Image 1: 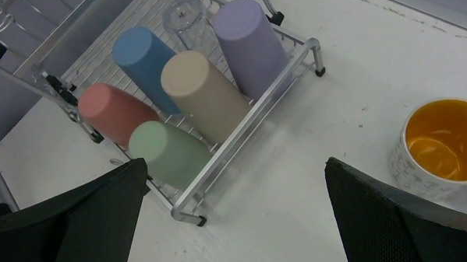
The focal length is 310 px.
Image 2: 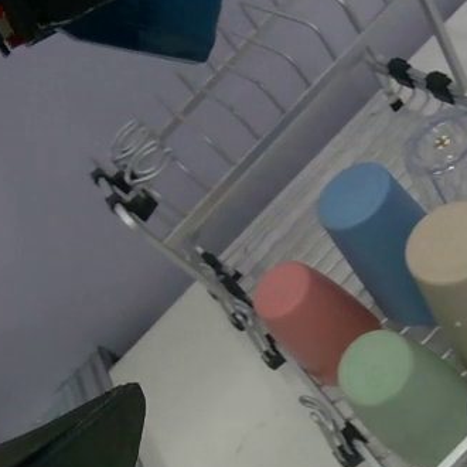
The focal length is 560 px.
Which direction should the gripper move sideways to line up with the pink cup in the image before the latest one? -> left
